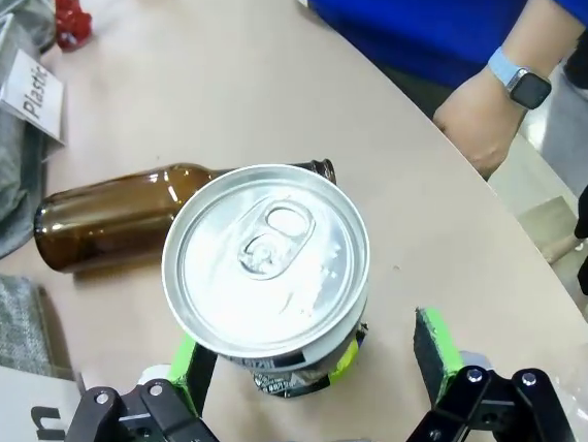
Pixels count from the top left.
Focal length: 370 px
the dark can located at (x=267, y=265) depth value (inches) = 4
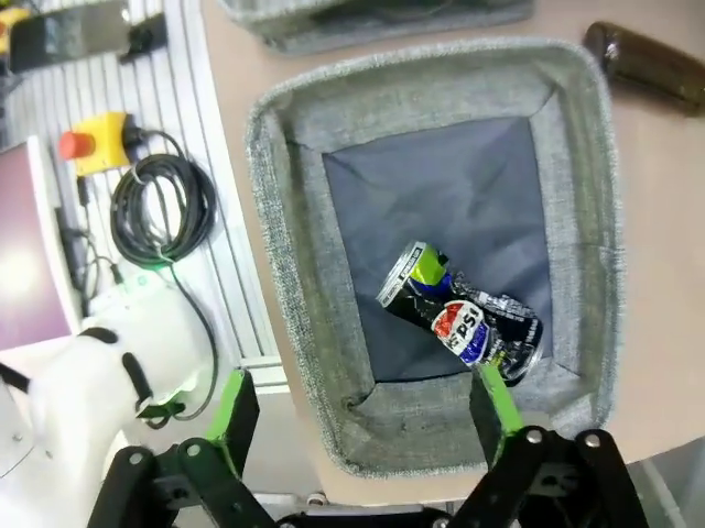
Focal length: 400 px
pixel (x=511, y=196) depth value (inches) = 11
